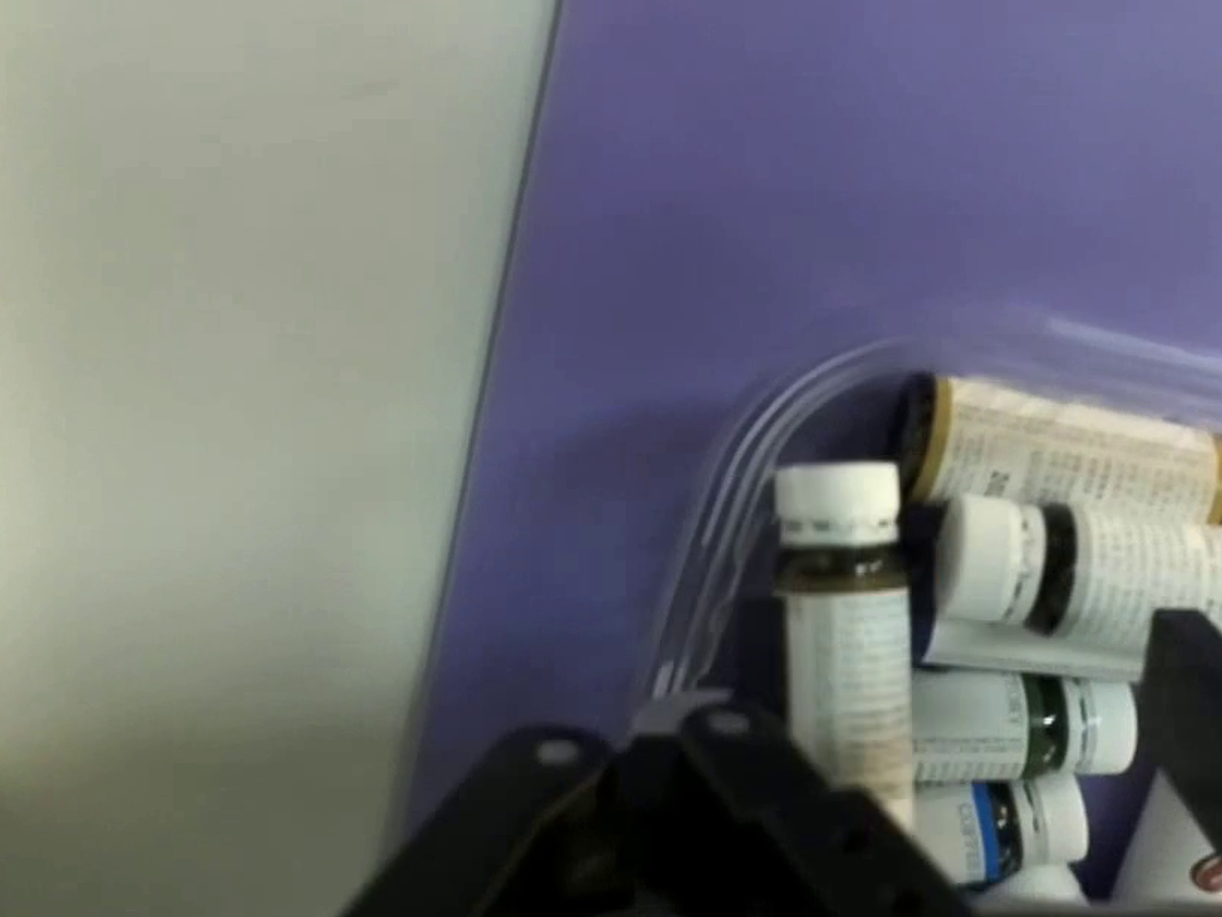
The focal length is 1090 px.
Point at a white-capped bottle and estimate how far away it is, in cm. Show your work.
Position in the image: (1011, 725)
Opposite edges: (1024, 674), (1024, 779)
Apparent size = 779 - 674 = 105 px
Actual size ≈ 2.1 cm
Depth = focal length · actual size / apparent size = 1090 · 2.1 / 105 = 21.8 cm
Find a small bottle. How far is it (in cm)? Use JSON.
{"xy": [997, 442], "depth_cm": 20.0}
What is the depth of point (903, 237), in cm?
20.4
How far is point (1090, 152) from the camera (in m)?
0.200
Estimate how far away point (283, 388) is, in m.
0.211
